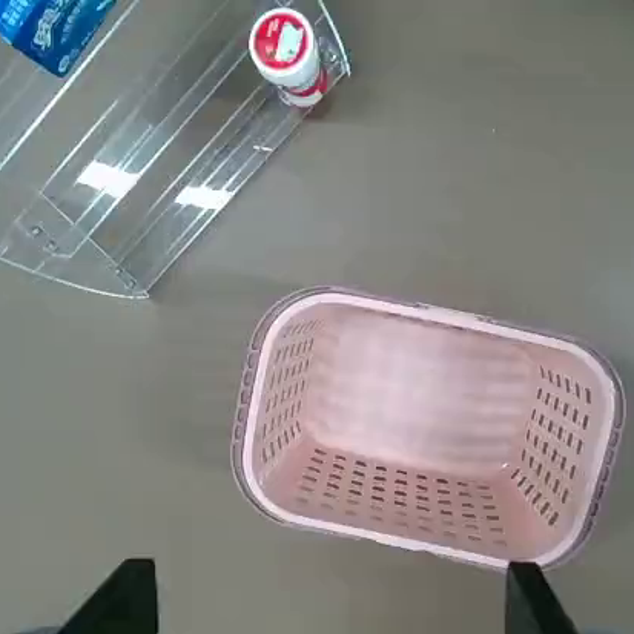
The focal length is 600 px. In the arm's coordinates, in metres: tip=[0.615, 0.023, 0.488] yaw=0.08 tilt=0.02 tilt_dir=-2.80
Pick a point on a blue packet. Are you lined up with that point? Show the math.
Blue packet: pixel (51, 31)
Going straight down, the gripper lands at: (377, 364)
Gap right in the picture ~ -0.204 m
Gap up in the picture ~ 0.243 m
Picture right, in the arm's axes = (cos(yaw), sin(yaw)) = (cos(0.08), sin(0.08)) = (0.997, 0.080)
Picture up, in the arm's axes = (-sin(yaw), cos(yaw)) = (-0.080, 0.997)
Move = gap right * picture right + gap up * picture up = -0.204 * (0.997, 0.080) + 0.243 * (-0.080, 0.997) = (-0.223, 0.226) m
Target = tip + move = (0.615, 0.023) + (-0.223, 0.226) = (0.392, 0.249) m
Length of the move = sqrt((-0.223)**2 + 0.226**2) = 0.317 m
Lined up (within 0.02 m)? 0.317 >= 0.02, so no
